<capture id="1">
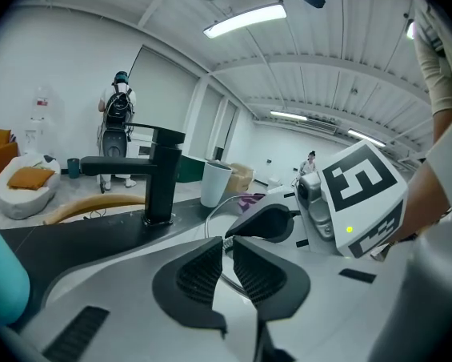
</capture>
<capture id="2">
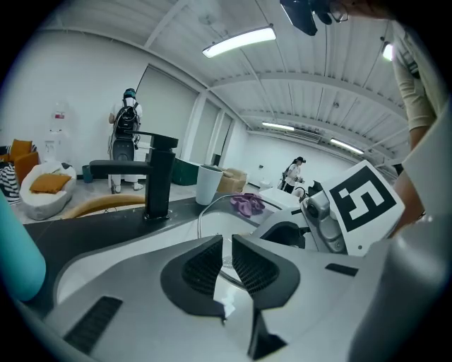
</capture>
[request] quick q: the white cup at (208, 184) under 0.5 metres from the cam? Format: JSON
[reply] {"estimate": true}
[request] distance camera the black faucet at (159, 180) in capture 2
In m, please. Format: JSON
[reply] {"estimate_m": 0.19}
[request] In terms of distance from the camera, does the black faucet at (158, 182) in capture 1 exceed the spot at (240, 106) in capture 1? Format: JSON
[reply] {"estimate": false}
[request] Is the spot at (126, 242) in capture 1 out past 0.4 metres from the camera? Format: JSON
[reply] {"estimate": false}
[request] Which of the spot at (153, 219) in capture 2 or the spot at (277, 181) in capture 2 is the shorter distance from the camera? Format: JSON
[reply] {"estimate": "spot at (153, 219) in capture 2"}
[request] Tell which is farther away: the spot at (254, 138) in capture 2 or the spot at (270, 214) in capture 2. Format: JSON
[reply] {"estimate": "spot at (254, 138) in capture 2"}
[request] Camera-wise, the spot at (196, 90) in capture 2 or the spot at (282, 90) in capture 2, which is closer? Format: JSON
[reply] {"estimate": "spot at (282, 90) in capture 2"}
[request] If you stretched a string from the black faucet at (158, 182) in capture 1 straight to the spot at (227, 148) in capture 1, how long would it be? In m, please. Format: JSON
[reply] {"estimate_m": 4.44}
